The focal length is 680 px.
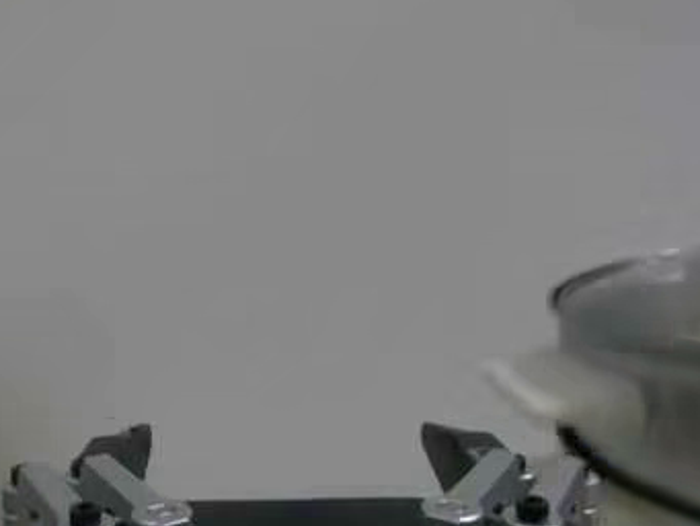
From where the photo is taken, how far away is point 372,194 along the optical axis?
2.064ft

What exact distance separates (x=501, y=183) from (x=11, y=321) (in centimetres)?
47.5

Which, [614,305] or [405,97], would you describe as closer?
[614,305]

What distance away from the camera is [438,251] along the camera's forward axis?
643 mm

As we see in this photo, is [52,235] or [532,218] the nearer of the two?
[52,235]

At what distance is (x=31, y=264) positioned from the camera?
596 millimetres

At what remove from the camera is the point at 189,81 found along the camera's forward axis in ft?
1.96

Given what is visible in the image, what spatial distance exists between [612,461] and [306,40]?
1.425 feet

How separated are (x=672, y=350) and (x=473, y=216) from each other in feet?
1.23

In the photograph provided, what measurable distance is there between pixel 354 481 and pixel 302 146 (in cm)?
32.3

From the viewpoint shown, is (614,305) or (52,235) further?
(52,235)

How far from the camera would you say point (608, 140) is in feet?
2.13

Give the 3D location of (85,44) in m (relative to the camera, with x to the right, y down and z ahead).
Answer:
(-0.238, -0.197, 0.581)

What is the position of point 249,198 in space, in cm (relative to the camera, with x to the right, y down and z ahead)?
(-9.4, -5.9, 61.5)

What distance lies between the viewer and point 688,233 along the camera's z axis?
670mm

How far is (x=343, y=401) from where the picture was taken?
2.122ft

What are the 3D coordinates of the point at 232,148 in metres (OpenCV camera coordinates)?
(-0.108, -0.103, 0.609)

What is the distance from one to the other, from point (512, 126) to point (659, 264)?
0.22 metres

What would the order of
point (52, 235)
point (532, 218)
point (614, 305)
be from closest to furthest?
point (614, 305) → point (52, 235) → point (532, 218)

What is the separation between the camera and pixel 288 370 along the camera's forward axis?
2.090ft

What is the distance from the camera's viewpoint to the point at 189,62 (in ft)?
1.95

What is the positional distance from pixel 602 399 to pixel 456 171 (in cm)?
36.7

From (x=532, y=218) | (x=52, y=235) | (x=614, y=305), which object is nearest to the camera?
(x=614, y=305)
